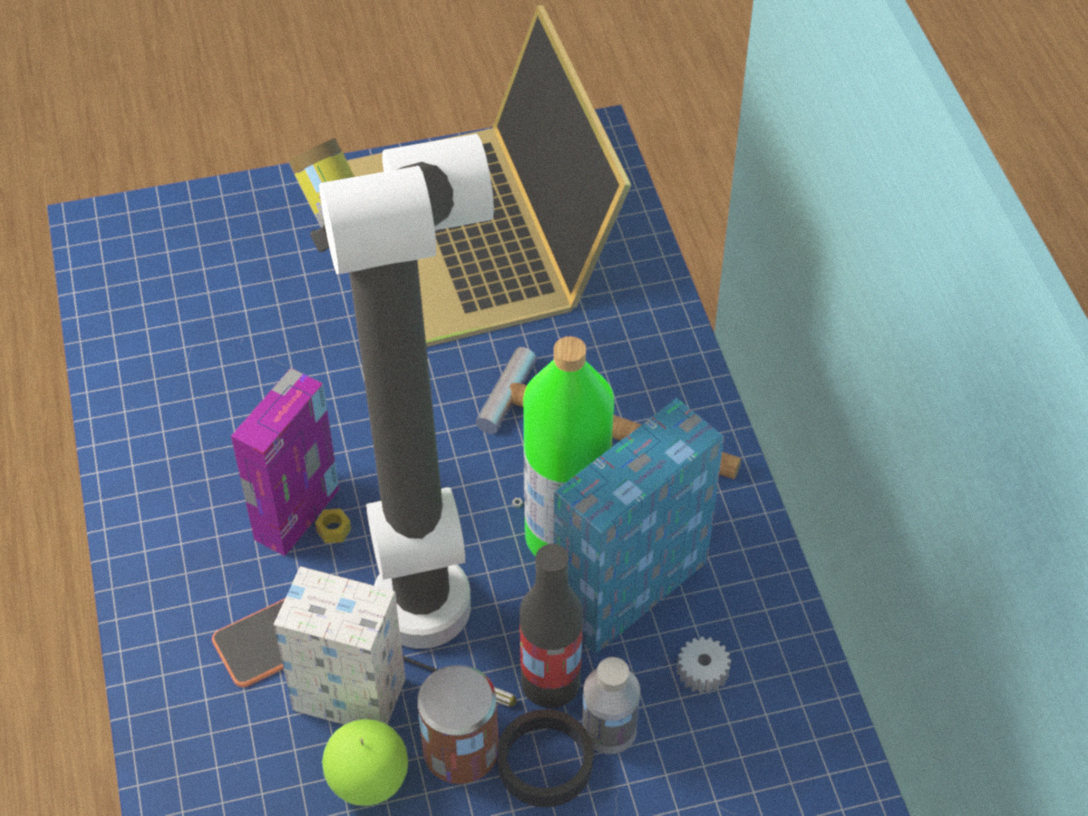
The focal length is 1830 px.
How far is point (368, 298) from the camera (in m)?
1.535
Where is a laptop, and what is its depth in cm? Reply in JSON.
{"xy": [534, 204], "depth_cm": 221.8}
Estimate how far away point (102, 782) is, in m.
2.685
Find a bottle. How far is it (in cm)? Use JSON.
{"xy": [611, 706], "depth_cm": 173.3}
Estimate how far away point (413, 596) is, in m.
1.827
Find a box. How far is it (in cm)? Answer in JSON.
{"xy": [639, 519], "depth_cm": 173.6}
